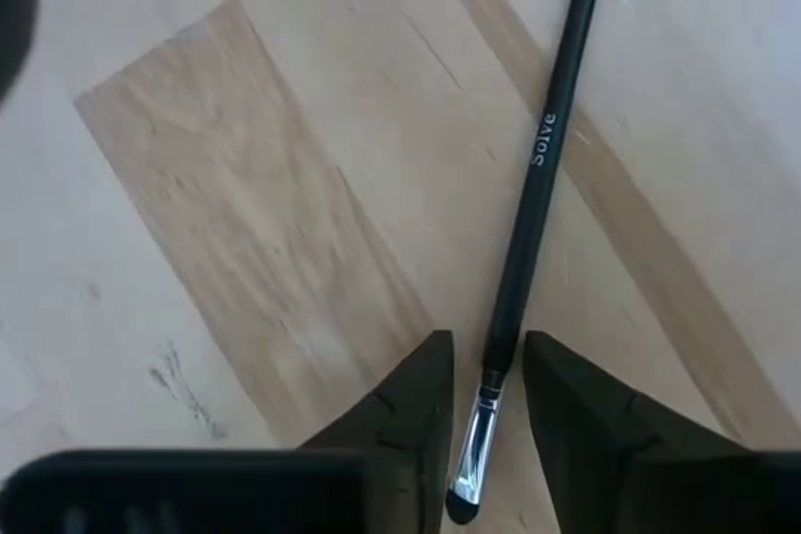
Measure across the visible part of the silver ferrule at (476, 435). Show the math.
Actual span ~ 2.5 cm
Edges: (463, 499), (487, 387)
Span in the image = sqrt((487 - 463)**2 + (499 - 387)**2) = 115 px
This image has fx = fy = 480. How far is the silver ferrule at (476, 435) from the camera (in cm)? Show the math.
Depth = focal length * actual span / span in the image = 480 * 2.5 / 115 = 10.4 cm
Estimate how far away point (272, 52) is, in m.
0.106
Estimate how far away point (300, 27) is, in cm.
10.6
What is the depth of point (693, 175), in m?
0.104
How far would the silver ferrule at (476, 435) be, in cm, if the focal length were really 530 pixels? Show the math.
Depth = focal length * actual span / span in the image = 530 * 2.5 / 115 = 11.5 cm
